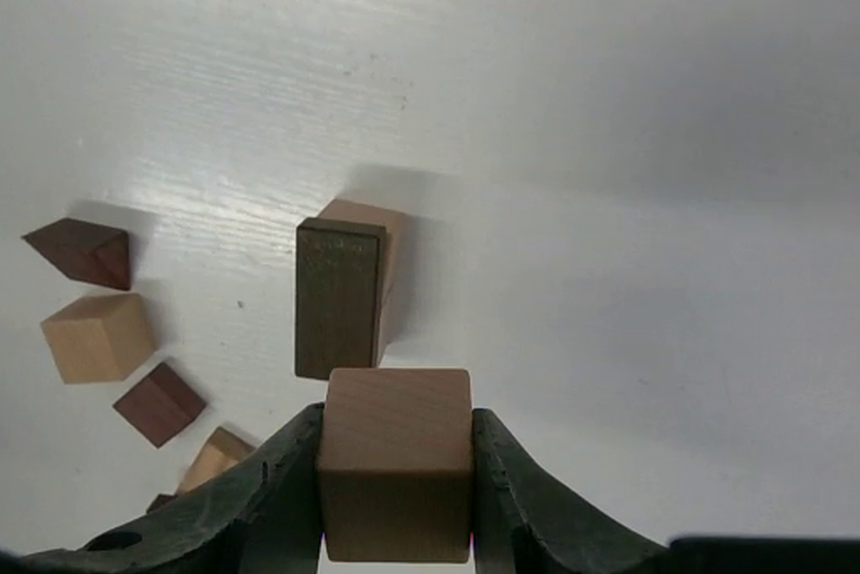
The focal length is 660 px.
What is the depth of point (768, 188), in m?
0.244
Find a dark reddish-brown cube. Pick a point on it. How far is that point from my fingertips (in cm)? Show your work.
Where the fingertips would meet: pixel (399, 423), depth ≈ 14.9 cm
Dark reddish-brown cube: pixel (159, 404), depth ≈ 30.1 cm
Ahead = object depth − fingertip depth = 30.1 − 14.9 = 15.2 cm
Right of the fingertips ≈ -11.6 cm
Down from the fingertips ≈ 1.0 cm
Straight-line distance = √(ahead² + right² + down²) = √(15.2² + (-11.6)² + 1.0²) = 19.1 cm
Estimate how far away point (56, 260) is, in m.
0.271
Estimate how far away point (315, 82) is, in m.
0.246
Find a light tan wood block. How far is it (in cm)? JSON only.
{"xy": [221, 452], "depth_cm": 31.1}
